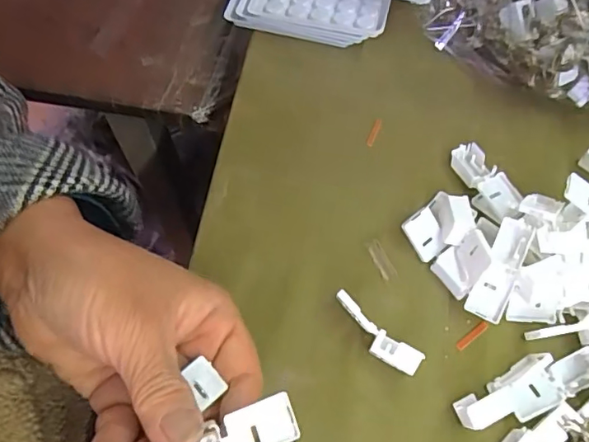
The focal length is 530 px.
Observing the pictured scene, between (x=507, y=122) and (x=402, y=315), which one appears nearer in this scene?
(x=402, y=315)

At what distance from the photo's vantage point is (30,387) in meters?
0.338

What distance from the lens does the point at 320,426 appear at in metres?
0.265

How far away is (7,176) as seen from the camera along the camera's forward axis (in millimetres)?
258

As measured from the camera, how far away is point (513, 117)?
0.342 meters

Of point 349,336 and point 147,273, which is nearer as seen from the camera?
point 147,273

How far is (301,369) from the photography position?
0.275 meters

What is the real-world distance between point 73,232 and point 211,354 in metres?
0.082

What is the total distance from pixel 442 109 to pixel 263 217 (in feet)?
0.469

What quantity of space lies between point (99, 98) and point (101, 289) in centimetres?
22.1

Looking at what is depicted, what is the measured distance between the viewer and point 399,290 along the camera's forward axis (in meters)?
0.293

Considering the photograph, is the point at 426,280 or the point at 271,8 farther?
the point at 271,8

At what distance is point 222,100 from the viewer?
0.402m

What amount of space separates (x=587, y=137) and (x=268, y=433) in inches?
10.73

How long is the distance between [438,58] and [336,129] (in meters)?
0.094

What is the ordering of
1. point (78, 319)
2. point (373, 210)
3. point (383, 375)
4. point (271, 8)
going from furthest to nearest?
point (271, 8) > point (373, 210) > point (383, 375) > point (78, 319)

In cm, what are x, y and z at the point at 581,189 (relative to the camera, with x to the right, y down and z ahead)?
(15.7, -1.7, 27.7)

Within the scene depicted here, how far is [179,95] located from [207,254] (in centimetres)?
15.3

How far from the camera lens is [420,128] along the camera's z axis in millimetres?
345

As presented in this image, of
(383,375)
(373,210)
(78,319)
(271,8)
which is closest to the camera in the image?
(78,319)

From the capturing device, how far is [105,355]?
22.4 centimetres

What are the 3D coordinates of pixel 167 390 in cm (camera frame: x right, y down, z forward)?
(-4.9, 6.7, 21.5)

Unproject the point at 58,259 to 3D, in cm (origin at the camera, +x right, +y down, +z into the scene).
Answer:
(-9.9, 1.6, 23.4)
